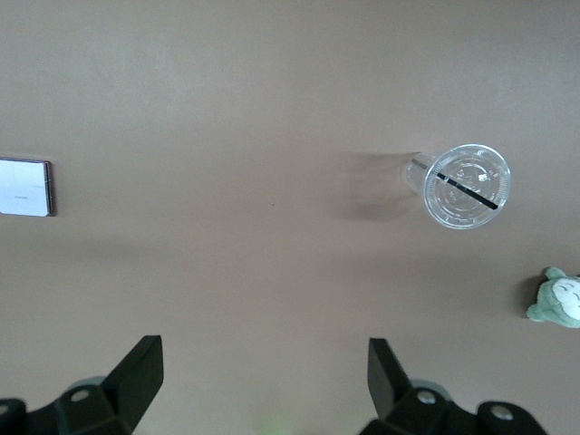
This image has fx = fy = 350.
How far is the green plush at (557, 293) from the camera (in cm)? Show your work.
True size ~ 8.3 cm
Endpoints: (552, 322), (561, 271)
Size in pixels = sqrt((561 - 552)**2 + (322 - 271)**2) = 52 px
Depth = focal length * true size / size in pixels = 350 * 8.3 / 52 = 55.9 cm
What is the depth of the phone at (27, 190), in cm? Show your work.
True size ~ 8.6 cm
Endpoints: (27, 159), (27, 215)
Size in pixels = 215 - 159 = 56 px
Depth = focal length * true size / size in pixels = 350 * 8.6 / 56 = 53.8 cm
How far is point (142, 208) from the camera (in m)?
0.554
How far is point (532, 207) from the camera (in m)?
0.544
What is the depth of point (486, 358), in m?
0.615
